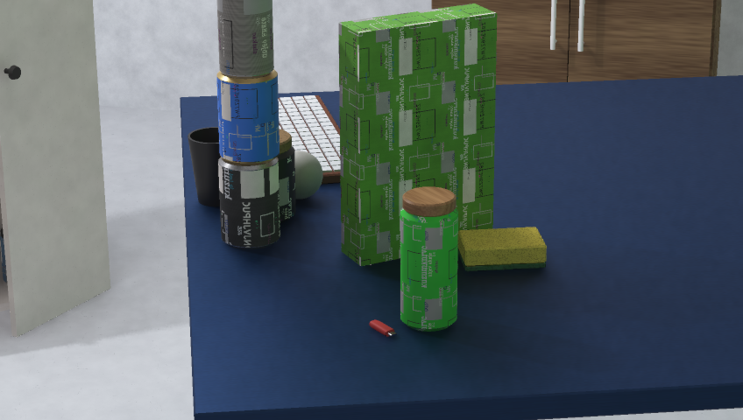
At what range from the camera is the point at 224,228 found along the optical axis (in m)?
2.271

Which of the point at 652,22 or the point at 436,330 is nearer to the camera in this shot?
the point at 436,330

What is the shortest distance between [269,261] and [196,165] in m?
0.224

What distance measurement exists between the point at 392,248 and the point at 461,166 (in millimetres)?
131

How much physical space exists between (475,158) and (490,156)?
21 millimetres

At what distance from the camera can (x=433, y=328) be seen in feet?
6.668

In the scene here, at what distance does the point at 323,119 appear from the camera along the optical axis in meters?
2.694

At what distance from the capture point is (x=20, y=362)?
354.4 centimetres

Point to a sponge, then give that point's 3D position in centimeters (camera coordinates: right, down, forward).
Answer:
(501, 248), at (15.6, 4.7, 219.3)

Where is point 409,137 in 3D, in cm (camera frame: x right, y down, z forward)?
(4.6, -8.7, 218.7)

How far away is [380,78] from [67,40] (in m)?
1.595

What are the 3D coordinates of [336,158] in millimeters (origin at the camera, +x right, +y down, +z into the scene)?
(-48, -71, 2531)

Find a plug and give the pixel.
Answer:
(382, 328)

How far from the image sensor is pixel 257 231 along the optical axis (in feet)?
7.405

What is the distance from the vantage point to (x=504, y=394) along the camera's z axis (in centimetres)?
189.5

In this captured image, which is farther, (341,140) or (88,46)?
(88,46)

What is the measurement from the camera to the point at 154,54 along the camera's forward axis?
4.971 meters

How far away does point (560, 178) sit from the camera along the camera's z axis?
2.499 meters

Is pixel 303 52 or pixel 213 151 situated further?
pixel 303 52
